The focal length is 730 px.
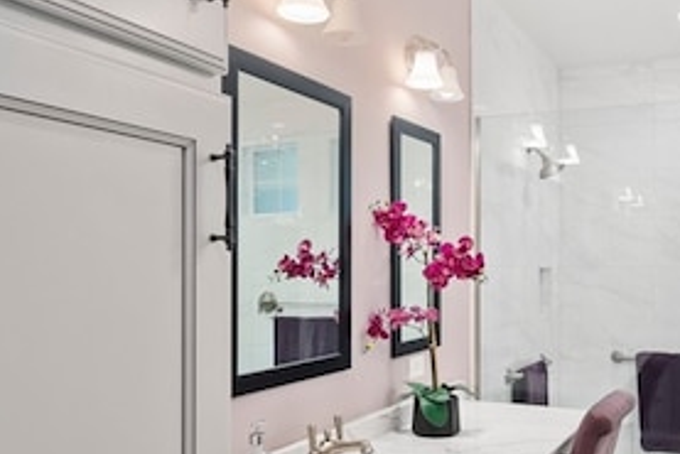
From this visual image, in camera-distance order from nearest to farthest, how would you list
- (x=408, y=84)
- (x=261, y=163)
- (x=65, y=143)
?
(x=65, y=143) < (x=261, y=163) < (x=408, y=84)

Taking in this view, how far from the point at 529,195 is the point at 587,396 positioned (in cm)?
97

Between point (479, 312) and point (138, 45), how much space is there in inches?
88.6

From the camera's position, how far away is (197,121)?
2.64 feet

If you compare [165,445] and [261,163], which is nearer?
[165,445]

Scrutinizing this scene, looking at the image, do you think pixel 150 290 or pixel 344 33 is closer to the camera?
pixel 150 290

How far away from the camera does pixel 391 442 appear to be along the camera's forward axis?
6.78ft

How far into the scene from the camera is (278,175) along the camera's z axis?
1.83m

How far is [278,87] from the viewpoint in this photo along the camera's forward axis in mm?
1853

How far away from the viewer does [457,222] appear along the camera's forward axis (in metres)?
2.76

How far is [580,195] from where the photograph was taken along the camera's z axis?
10.9 ft

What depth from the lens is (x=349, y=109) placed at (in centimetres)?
211

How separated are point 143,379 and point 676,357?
2.95 meters

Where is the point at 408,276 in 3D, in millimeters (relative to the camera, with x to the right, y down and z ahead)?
(235, 164, 2374)

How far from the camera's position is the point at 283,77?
1866 mm

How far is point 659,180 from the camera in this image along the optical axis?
10.4 ft

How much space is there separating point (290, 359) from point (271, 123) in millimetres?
578

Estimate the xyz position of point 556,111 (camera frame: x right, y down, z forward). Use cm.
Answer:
(108, -57, 353)

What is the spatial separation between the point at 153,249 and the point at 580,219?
2889 mm

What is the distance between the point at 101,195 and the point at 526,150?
9.03 feet

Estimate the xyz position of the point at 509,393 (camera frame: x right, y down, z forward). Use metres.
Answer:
(0.71, 0.69, 2.91)

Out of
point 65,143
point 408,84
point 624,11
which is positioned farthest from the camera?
point 624,11

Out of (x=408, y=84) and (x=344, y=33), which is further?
(x=408, y=84)
